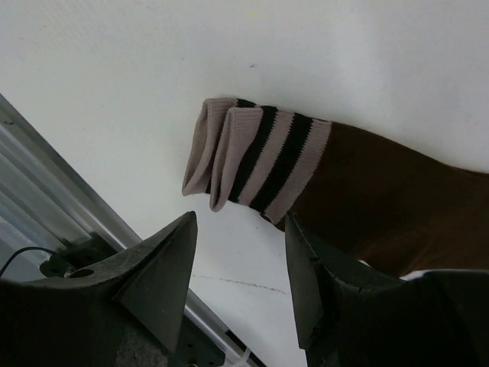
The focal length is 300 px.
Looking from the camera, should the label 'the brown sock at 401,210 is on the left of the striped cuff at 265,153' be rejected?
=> yes
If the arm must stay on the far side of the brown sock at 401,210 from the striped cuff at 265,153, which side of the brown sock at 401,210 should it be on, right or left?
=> right
